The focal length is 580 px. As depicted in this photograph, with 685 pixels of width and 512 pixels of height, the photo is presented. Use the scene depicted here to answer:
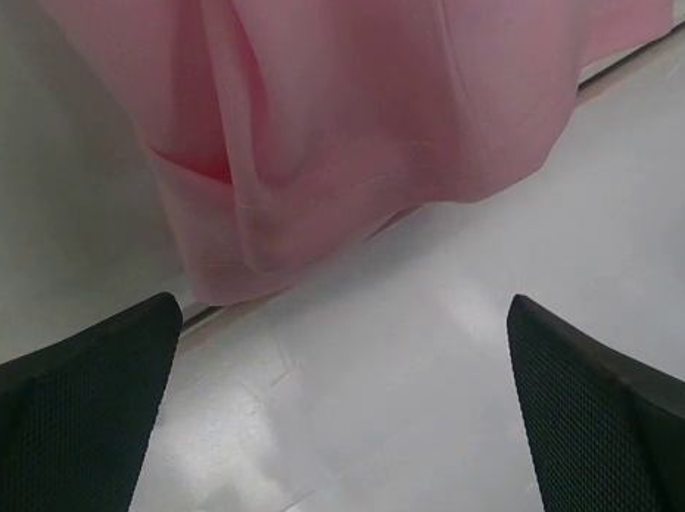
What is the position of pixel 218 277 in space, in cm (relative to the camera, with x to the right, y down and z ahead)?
(-3.3, 0.6, 15.7)

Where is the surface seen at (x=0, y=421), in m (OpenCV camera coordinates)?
(-0.045, 0.022, 0.078)

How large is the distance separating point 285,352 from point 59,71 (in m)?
0.120

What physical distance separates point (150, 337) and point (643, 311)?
33.4 cm

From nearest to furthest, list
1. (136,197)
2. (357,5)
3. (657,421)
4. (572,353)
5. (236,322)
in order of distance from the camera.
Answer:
(657,421) < (572,353) < (357,5) < (136,197) < (236,322)

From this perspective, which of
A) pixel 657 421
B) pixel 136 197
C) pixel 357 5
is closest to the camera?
pixel 657 421

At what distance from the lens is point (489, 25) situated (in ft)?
0.430

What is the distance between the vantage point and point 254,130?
12.6cm

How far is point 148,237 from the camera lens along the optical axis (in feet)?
0.507

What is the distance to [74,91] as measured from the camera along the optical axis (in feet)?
0.404

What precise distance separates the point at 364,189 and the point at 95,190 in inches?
2.63

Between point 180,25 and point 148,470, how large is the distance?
15.9cm

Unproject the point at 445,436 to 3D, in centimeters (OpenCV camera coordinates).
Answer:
(5.8, 10.2, 32.7)

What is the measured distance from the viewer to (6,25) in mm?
110

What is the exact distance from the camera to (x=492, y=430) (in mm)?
360

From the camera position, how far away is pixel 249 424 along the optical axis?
8.80 inches

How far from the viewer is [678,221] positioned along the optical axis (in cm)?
30.6

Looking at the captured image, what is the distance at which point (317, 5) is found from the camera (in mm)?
122

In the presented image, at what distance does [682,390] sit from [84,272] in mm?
136

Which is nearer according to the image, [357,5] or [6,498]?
[6,498]

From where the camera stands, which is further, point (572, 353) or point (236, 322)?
point (236, 322)

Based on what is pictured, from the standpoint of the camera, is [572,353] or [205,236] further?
[205,236]

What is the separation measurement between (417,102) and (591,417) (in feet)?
0.271
